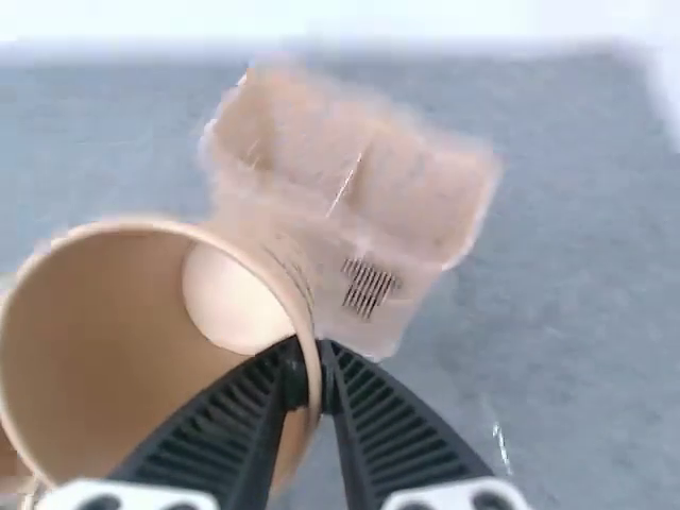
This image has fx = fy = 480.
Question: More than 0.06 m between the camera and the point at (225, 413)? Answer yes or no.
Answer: Yes

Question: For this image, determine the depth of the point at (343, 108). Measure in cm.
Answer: 27.7

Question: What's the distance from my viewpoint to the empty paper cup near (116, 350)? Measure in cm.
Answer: 15.5

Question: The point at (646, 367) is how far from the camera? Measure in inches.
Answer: 14.6

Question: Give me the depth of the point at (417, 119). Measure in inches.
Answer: 18.4

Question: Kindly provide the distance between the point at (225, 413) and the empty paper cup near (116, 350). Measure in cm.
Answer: 7.7

